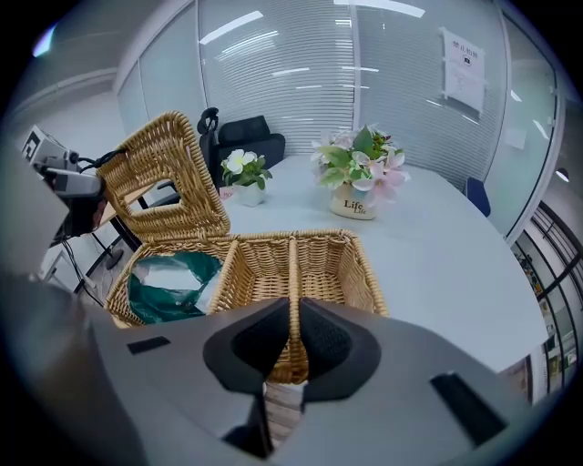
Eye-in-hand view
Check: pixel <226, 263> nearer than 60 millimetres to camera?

No.

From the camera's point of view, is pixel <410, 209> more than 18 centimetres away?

Yes.

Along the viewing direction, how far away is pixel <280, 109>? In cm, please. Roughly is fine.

71 centimetres.

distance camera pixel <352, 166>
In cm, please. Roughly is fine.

20 centimetres.

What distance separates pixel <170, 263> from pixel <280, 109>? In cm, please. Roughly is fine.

101 centimetres.

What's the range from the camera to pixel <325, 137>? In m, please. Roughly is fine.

0.24 metres.

